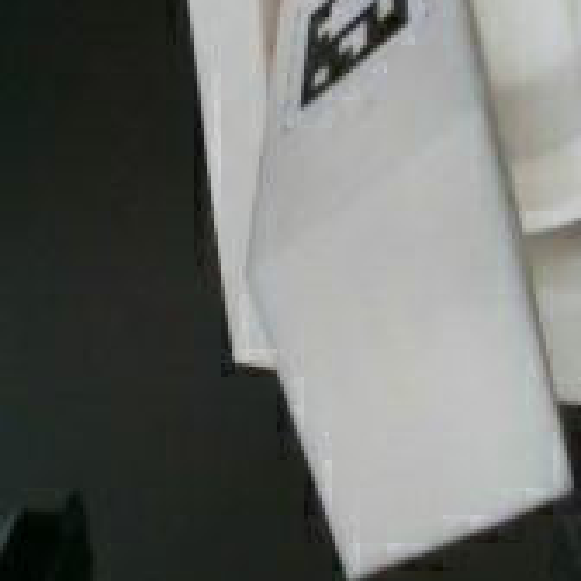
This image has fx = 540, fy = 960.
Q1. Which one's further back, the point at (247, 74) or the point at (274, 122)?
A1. point at (247, 74)

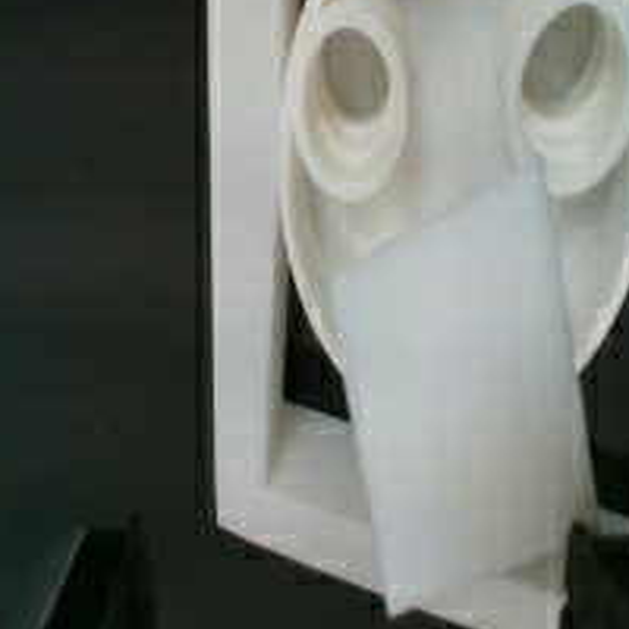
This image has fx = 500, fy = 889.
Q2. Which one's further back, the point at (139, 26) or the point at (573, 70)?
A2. point at (139, 26)

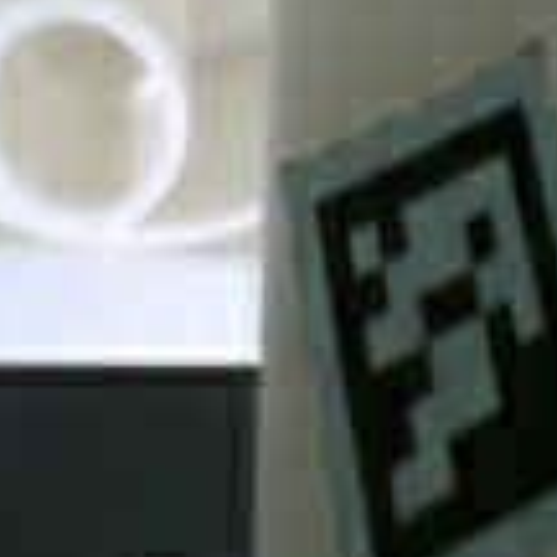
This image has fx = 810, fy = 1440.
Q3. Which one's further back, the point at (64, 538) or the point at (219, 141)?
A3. point at (64, 538)

